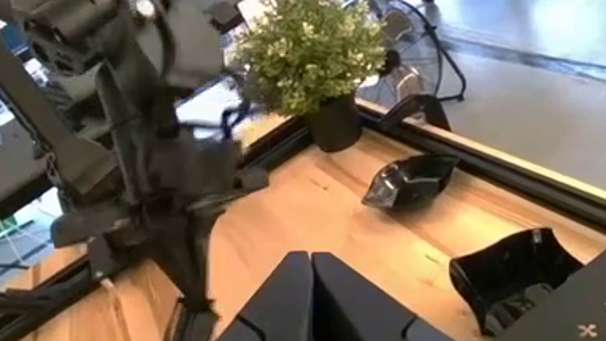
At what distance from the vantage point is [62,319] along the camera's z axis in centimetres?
65.1

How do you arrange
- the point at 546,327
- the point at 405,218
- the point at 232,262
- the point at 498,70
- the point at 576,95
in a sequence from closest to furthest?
the point at 546,327
the point at 405,218
the point at 232,262
the point at 576,95
the point at 498,70

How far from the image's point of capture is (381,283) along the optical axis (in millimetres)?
489

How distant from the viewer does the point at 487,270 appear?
1.400 feet

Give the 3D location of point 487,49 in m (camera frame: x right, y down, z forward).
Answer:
(0.920, -0.603, 2.663)

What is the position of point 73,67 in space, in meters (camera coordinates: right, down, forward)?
(-0.166, -0.075, 0.363)

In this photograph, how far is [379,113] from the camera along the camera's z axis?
707mm

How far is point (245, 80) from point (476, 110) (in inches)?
72.22

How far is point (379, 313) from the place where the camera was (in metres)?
0.076

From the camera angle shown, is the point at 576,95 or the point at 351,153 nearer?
the point at 351,153

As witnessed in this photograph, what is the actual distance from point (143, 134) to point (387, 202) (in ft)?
0.937

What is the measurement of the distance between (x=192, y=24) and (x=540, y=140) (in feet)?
6.086

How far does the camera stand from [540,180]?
50.3 centimetres

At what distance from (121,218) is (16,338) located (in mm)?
412

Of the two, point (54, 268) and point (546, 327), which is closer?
point (546, 327)

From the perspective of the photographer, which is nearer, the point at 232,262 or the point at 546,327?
the point at 546,327

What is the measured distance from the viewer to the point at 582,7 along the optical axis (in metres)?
2.618

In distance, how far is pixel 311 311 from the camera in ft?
0.266

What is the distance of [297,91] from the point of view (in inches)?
23.96

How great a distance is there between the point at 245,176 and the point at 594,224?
0.968 ft

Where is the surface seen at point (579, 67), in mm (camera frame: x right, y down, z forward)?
(1142, -426, 2220)

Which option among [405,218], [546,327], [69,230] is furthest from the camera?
[405,218]

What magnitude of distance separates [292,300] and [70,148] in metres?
0.535
